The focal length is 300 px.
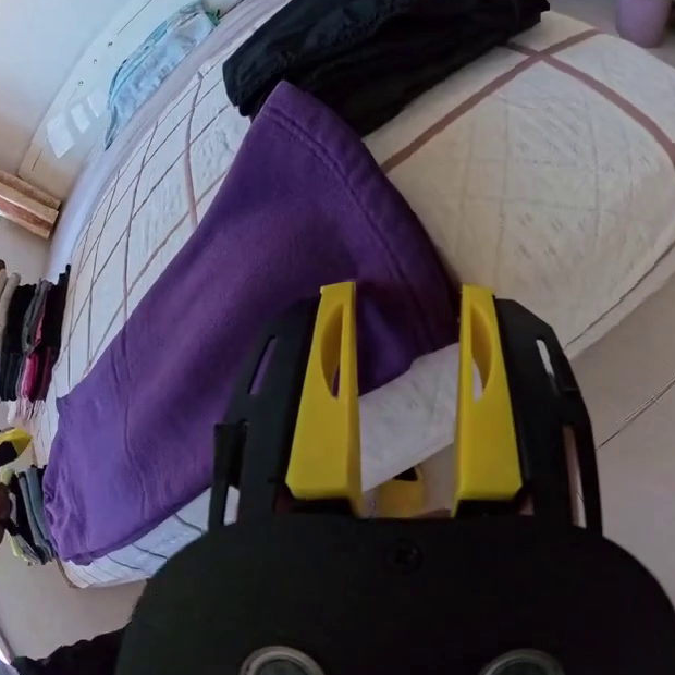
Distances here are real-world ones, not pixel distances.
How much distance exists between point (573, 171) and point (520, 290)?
0.097 m

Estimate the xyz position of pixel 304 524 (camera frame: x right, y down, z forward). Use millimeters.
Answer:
(-8, 35, 53)

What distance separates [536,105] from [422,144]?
0.330 ft

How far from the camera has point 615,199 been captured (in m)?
0.132

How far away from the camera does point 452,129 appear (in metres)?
0.196

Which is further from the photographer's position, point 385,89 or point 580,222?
point 385,89

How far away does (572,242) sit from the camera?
0.484 ft

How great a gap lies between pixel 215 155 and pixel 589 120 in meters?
0.466

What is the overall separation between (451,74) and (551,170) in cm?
15.0

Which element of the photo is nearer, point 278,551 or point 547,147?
point 278,551

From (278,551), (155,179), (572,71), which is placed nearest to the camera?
(278,551)

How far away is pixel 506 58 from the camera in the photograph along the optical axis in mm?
178

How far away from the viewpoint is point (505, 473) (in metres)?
0.057

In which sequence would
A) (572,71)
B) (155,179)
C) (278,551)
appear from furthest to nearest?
(155,179), (572,71), (278,551)

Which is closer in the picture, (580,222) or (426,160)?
(580,222)

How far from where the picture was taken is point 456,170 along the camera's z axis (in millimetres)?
188

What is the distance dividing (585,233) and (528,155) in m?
0.071

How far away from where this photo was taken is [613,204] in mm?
133

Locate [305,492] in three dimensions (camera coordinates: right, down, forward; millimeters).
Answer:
(-9, 35, 65)

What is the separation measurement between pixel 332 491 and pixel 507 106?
10.94 inches

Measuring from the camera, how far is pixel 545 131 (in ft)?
0.510

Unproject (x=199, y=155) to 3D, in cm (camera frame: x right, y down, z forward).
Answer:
(-24.0, -28.6, 43.0)

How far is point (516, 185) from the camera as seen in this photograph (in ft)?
0.540
